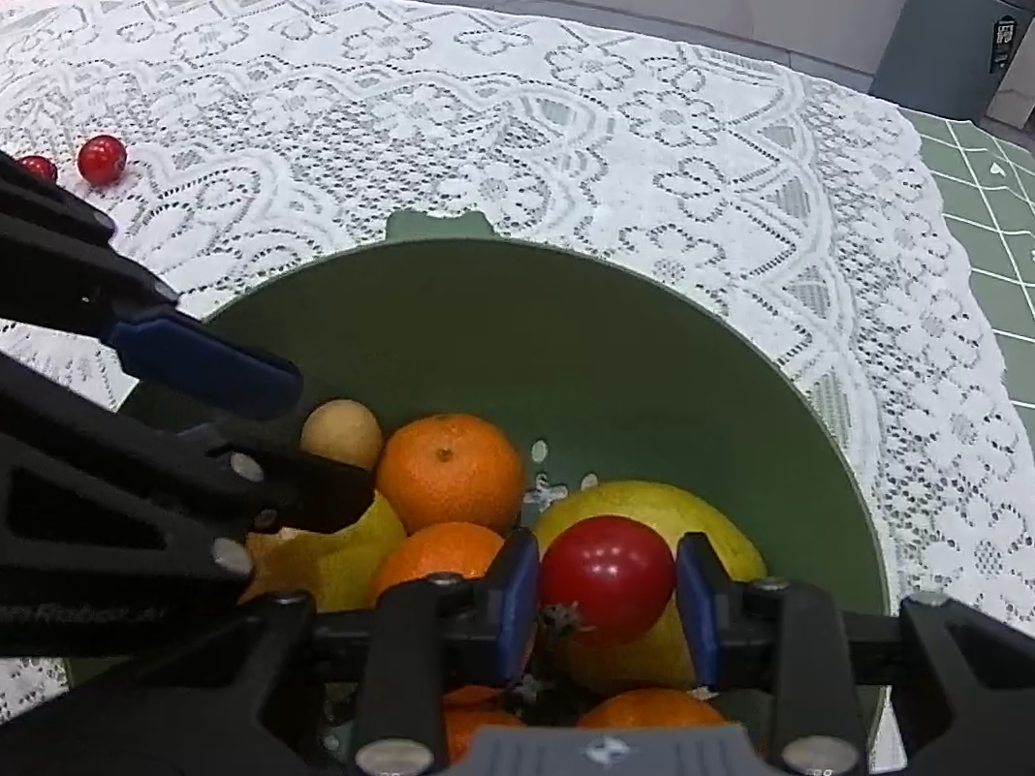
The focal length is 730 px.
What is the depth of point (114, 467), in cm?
9.2
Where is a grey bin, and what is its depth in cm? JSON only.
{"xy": [967, 11], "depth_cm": 109.7}
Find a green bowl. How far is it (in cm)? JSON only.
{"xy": [601, 374], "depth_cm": 22.6}
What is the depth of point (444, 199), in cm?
34.2
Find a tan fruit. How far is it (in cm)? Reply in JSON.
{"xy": [342, 430], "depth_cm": 21.0}
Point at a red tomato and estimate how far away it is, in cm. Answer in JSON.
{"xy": [607, 574], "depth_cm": 14.0}
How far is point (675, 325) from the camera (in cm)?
21.2
